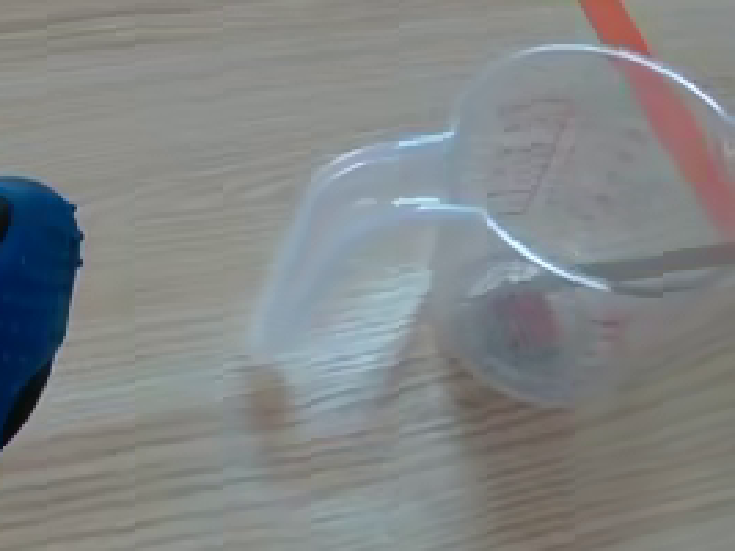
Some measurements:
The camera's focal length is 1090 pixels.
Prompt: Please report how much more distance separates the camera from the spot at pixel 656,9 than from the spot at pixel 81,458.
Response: I'd say 16.6 centimeters.

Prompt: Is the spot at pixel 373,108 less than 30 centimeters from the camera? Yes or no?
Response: no

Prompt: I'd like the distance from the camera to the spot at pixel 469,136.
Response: 32.6 centimeters, roughly.

